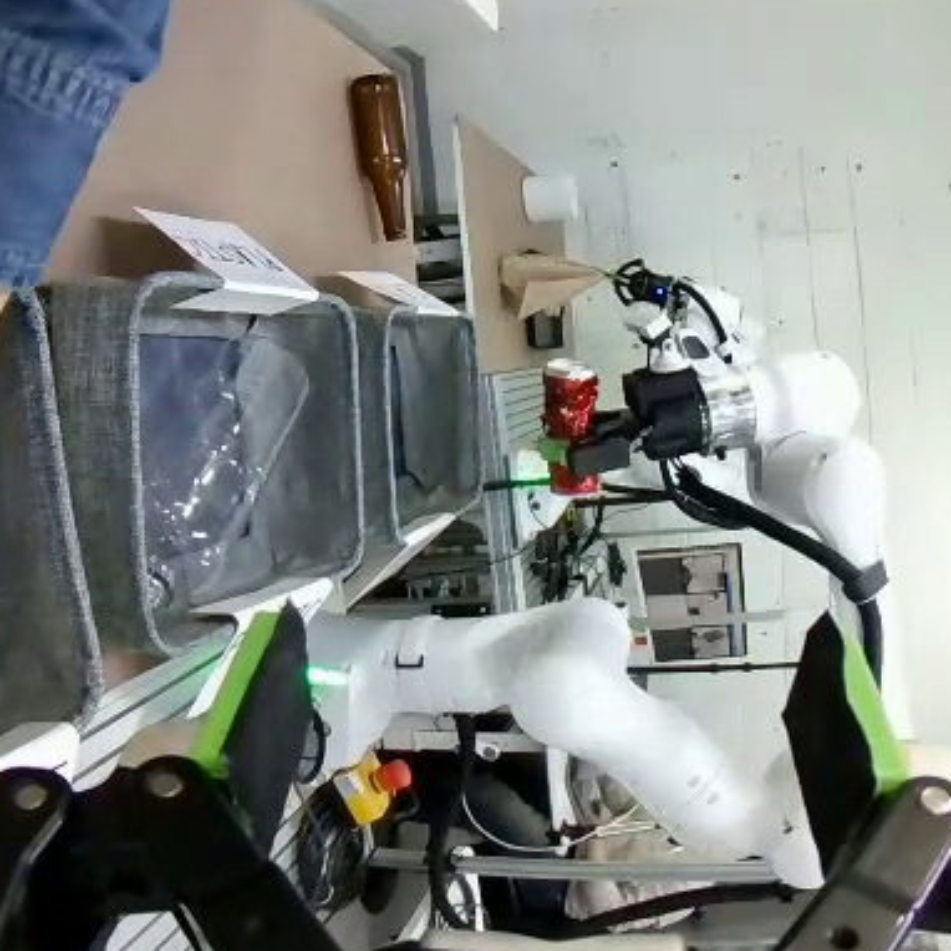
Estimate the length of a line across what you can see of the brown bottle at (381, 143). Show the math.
True size: about 19.7 cm
Edges: (372, 74), (394, 240)
Apparent size = sqrt((394 - 372)^2 + (240 - 74)^2) = 167 px
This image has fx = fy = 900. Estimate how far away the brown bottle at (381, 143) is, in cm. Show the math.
Distance from the camera = focal length * true size / apparent size = 900 * 19.7 / 167 = 106.2 cm
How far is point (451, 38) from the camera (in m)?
3.454
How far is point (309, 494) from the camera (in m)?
0.741
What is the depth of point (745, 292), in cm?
340.6
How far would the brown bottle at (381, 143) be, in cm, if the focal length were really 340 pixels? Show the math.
Distance from the camera = focal length * true size / apparent size = 340 * 19.7 / 167 = 40.1 cm
